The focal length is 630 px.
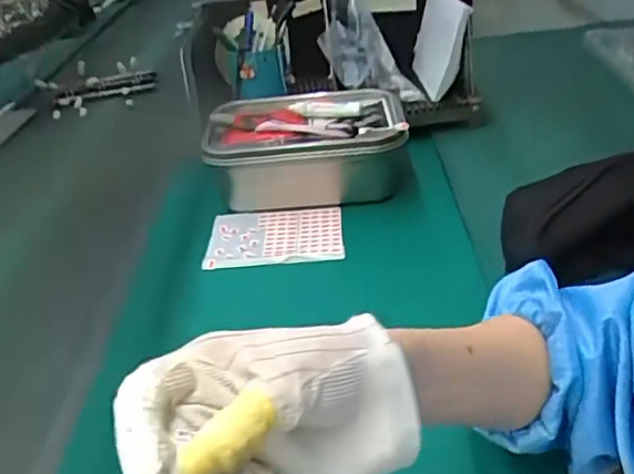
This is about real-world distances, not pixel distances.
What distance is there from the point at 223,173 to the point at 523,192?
34.1 centimetres

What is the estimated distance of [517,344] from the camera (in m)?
0.384

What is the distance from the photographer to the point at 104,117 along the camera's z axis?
3.684 feet

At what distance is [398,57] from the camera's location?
111.9cm

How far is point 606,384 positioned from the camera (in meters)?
0.372

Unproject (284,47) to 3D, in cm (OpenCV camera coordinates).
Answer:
(-5.3, -30.7, 102.0)

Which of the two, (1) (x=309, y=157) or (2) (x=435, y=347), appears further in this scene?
(1) (x=309, y=157)

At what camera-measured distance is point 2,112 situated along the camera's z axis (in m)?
1.196

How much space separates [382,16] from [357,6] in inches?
2.71

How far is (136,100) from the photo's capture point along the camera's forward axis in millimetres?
1160

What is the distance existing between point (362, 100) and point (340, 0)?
0.952 ft

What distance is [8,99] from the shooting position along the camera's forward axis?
115.4 centimetres

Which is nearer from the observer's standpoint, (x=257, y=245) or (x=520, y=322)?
(x=520, y=322)

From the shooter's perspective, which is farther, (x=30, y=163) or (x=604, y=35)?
(x=604, y=35)

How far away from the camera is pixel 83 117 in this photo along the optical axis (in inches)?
43.69

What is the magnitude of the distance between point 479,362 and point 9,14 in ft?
3.195

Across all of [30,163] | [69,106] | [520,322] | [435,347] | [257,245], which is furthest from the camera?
[69,106]

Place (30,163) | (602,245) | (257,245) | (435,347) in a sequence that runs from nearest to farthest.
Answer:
(435,347) → (602,245) → (257,245) → (30,163)

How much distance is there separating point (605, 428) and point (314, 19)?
91.4 cm

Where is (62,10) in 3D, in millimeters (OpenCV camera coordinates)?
(-421, -375, 1042)

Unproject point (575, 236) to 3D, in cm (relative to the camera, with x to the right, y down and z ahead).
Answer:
(23.5, 0.0, 57.4)

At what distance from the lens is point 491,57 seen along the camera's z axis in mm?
956

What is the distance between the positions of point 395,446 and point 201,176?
528 millimetres
